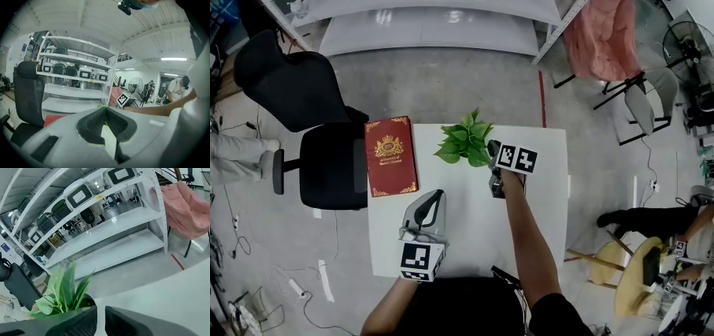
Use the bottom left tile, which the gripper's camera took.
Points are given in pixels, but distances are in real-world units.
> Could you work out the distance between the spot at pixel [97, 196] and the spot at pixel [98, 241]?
My estimate is 49.2 cm.
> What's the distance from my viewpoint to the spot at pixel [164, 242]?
I'd say 103.3 cm.
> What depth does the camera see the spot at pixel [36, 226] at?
Approximately 106.6 cm.
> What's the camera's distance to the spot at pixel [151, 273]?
The spot at pixel [151, 273] sits about 100.7 cm away.
